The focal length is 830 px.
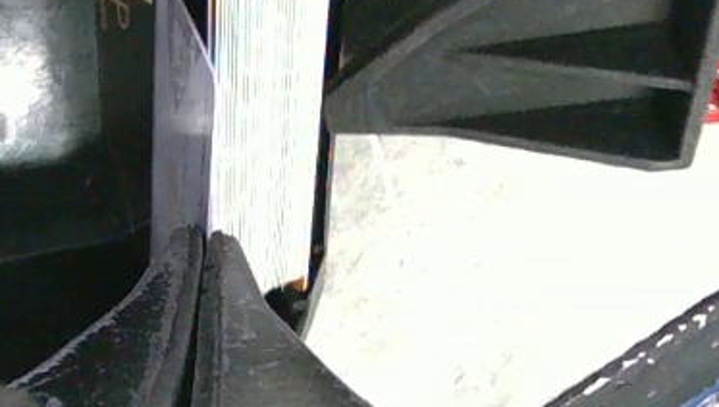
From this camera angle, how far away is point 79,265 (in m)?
0.224

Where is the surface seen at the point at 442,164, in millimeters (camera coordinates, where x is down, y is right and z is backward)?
(-13, 27, -286)

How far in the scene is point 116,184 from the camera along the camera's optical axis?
0.222 metres

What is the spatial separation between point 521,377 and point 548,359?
0.59 inches

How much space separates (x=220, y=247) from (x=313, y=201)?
0.208ft

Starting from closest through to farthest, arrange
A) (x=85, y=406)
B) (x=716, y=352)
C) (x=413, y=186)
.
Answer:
(x=85, y=406), (x=413, y=186), (x=716, y=352)

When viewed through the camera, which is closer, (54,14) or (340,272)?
(54,14)

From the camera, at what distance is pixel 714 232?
39.1cm

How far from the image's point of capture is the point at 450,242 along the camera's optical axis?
0.307 metres

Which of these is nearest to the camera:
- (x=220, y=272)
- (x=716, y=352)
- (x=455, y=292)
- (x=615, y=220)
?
(x=220, y=272)

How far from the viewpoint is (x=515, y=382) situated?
0.371m

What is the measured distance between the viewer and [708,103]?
17.7cm

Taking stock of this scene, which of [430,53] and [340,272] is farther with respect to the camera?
[340,272]

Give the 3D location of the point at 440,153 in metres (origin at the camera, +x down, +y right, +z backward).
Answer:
(-0.017, 0.026, -0.283)

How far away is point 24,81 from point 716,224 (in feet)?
1.007

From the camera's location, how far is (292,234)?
19.2 cm

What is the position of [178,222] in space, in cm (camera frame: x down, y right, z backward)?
(0.4, -4.2, -19.0)

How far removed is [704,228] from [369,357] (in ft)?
0.549

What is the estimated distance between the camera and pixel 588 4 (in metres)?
0.175

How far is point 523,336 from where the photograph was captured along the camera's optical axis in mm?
358

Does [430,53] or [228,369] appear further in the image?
[430,53]

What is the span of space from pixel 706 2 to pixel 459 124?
5.9cm

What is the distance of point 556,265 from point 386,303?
79 millimetres
